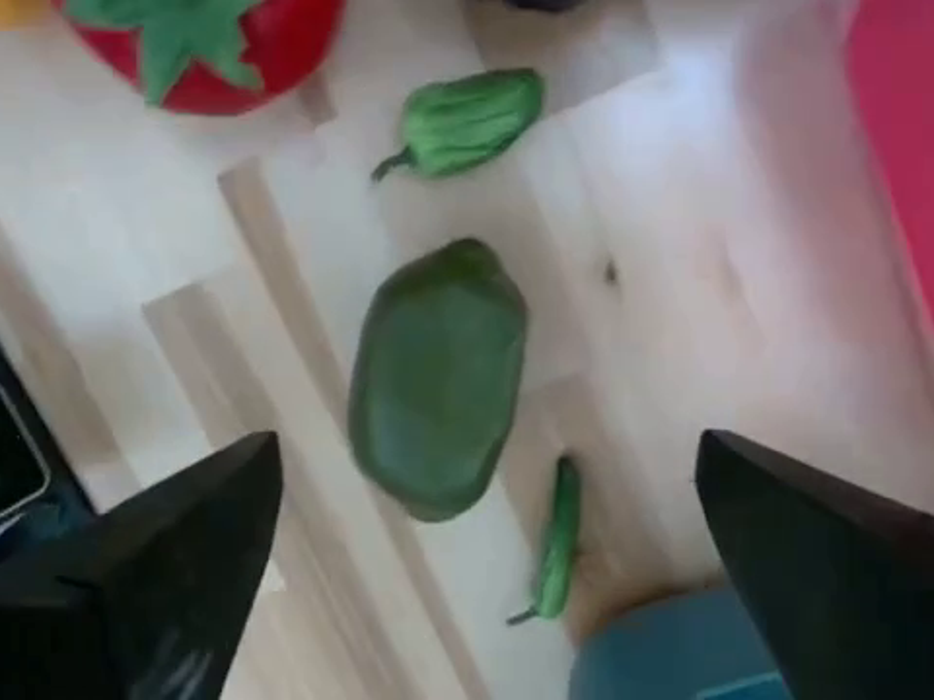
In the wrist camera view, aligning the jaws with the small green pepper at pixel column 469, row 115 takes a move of 0.1 centimetres left and 5.6 centimetres up.
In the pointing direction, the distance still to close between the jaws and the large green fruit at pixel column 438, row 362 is 5.2 centimetres.
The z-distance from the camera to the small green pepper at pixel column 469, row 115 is 16.4 centimetres.
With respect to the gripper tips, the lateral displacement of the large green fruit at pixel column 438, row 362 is 0.9 centimetres left.
